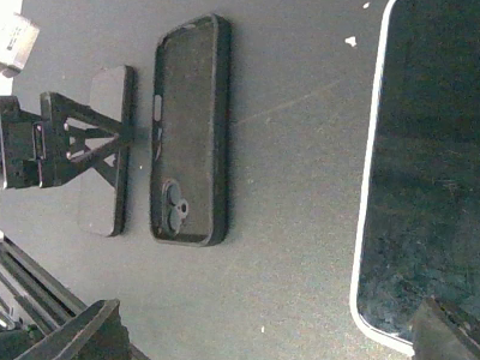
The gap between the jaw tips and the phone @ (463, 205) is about 10.8 cm.
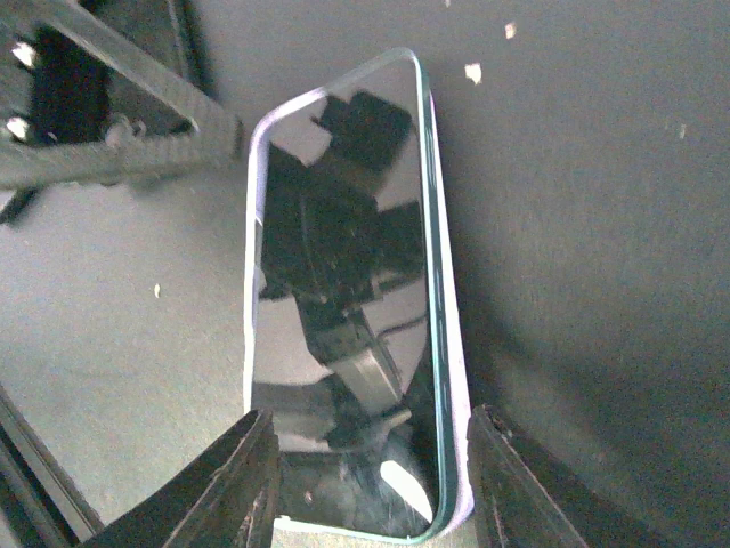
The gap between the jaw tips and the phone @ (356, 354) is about 3.3 cm.
